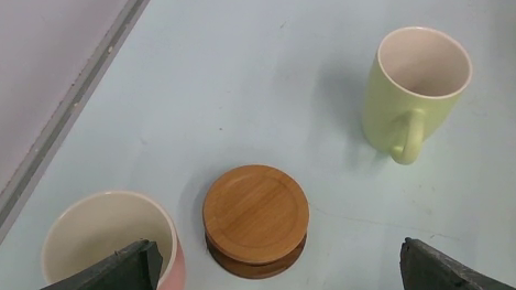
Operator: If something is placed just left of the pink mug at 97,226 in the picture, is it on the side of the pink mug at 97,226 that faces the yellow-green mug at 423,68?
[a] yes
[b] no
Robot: [b]
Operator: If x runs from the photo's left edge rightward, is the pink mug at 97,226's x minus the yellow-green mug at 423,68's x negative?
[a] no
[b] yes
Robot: [b]
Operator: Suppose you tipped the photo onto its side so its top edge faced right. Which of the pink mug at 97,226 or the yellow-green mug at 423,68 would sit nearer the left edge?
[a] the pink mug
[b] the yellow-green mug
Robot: [a]
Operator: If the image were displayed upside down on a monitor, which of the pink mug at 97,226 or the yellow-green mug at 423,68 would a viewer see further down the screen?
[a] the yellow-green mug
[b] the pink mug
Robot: [a]
